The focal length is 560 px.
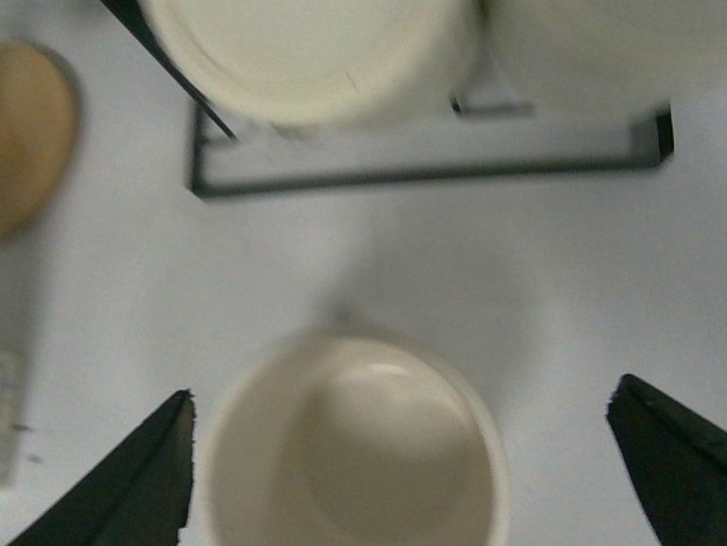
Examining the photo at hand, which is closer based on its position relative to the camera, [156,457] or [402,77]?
[156,457]

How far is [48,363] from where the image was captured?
0.272 m

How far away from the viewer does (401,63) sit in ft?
0.342

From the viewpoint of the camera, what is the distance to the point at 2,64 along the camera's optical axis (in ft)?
1.003

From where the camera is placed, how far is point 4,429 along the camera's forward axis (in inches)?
10.17

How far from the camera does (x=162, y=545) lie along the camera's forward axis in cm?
8.3

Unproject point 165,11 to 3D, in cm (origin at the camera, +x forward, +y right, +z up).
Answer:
(11.2, -4.1, 5.4)

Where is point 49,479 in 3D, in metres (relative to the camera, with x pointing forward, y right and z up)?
(0.259, -0.152, -0.100)

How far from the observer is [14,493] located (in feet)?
0.857

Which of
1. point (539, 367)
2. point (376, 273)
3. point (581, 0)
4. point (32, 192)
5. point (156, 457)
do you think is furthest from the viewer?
point (32, 192)

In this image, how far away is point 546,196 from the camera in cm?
24.3

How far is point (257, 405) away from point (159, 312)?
0.119 m

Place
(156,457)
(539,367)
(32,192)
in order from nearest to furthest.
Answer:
1. (156,457)
2. (539,367)
3. (32,192)

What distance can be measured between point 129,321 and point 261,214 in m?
0.085

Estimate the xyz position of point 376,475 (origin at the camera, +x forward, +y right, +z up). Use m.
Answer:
(0.231, 0.005, -0.084)

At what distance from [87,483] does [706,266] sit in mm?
234

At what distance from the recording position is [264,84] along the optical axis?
0.112m

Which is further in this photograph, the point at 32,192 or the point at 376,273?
the point at 32,192

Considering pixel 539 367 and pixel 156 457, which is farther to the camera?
pixel 539 367

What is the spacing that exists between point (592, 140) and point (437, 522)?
0.173 meters

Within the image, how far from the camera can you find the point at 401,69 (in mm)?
105

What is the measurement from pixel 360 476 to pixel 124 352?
12.9cm

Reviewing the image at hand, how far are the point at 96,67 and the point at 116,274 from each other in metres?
0.123
